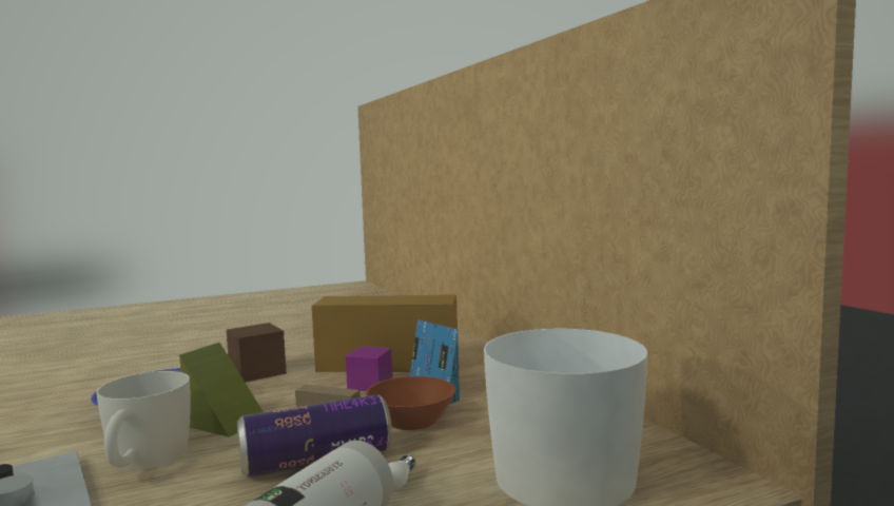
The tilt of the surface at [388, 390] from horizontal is 60 deg.
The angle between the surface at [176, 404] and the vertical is 3 deg.
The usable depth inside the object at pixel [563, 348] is 0.105 metres.
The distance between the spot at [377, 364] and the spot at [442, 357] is 0.083 metres.
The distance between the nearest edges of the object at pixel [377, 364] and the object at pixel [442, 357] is 0.031 metres.
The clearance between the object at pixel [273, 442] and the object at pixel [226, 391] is 0.072 metres.
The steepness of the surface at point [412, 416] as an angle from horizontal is 57 deg.
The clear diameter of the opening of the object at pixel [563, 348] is 0.132 metres.
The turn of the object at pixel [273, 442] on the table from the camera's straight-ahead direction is 69 deg.
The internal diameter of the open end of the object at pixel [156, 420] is 0.078 metres.
